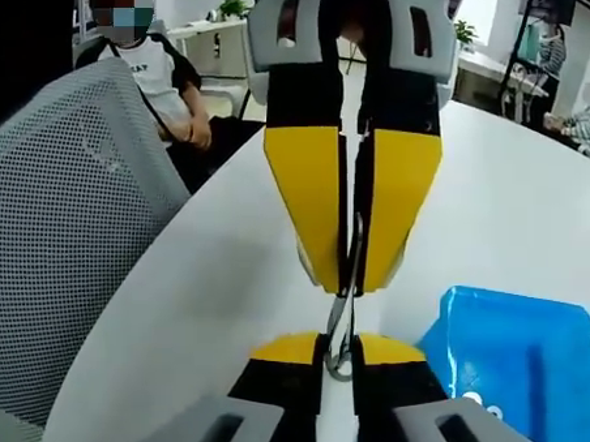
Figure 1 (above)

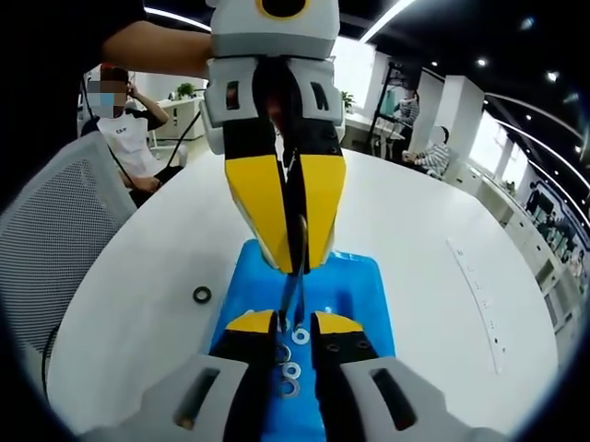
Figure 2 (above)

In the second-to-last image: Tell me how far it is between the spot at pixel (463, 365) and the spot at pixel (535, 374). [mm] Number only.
66
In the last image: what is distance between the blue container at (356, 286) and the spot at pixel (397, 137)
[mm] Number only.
2137
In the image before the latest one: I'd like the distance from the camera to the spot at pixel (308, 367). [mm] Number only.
80
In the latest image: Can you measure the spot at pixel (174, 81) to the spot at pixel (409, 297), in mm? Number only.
4298
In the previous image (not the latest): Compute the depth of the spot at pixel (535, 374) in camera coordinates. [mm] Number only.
116
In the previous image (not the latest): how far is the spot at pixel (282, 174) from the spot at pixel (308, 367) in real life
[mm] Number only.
60
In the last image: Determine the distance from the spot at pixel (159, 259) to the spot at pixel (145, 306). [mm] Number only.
63
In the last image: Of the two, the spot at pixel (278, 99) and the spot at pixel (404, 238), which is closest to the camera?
spot at pixel (278, 99)
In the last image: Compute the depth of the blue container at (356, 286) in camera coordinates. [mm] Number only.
181
